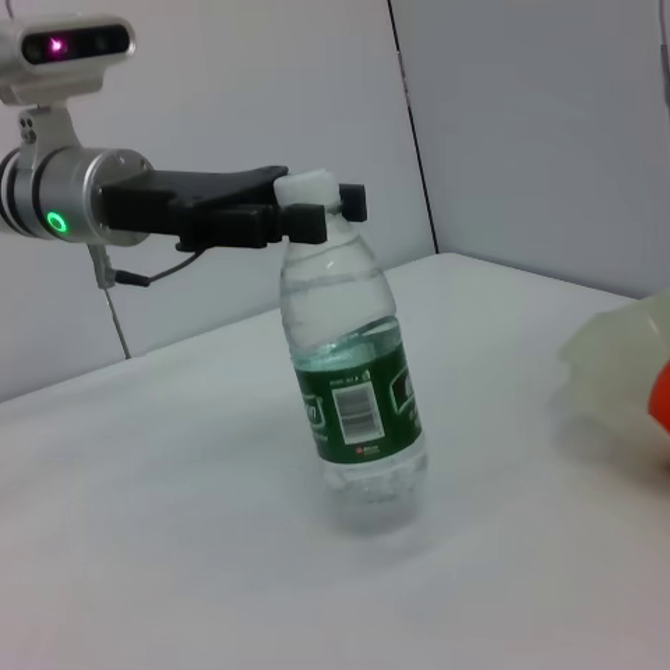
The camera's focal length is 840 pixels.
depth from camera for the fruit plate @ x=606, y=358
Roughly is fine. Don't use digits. Fifty-six centimetres
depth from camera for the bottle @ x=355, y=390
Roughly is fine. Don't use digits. Forty-five centimetres
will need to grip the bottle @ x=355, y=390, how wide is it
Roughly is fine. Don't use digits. Six centimetres
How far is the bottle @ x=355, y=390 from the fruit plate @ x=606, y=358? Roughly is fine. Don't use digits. Twenty centimetres
